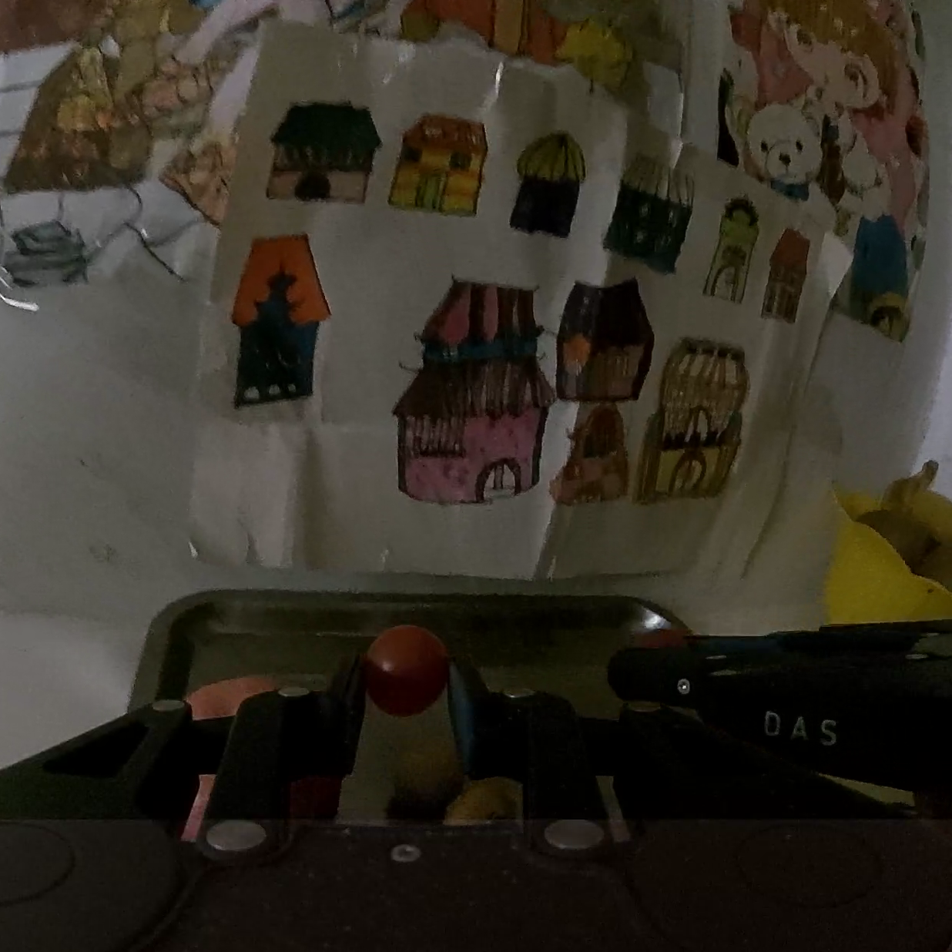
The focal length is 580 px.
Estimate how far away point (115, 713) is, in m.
0.230
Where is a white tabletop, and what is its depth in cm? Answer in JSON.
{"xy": [15, 694], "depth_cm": 22.4}
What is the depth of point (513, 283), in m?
0.256
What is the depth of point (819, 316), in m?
0.299
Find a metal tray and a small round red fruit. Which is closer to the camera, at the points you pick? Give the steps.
Metal tray: pixel (262, 617), depth ≈ 29.8 cm
Small round red fruit: pixel (406, 668), depth ≈ 15.1 cm
Depths: 15.1 < 29.8
Closer to the camera: small round red fruit
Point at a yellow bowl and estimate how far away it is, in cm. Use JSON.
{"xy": [878, 571], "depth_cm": 28.0}
